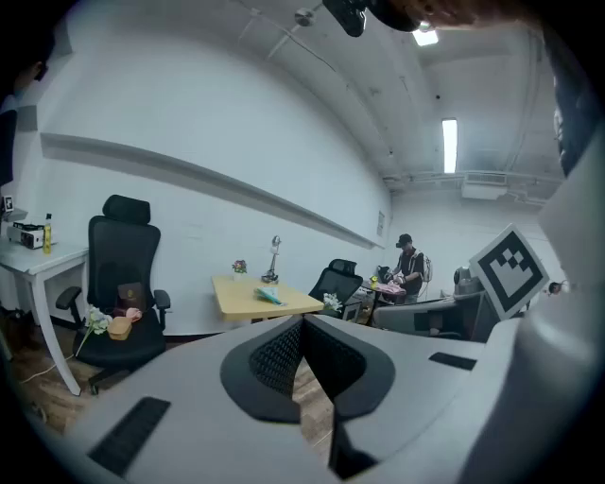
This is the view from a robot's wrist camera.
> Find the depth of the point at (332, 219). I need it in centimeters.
~189.7 cm
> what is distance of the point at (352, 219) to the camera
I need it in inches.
~89.1 in
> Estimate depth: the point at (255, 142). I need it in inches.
~42.8 in
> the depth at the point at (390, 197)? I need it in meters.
~3.754 m
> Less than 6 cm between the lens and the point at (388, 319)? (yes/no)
No
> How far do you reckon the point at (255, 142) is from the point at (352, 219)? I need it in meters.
~1.783 m
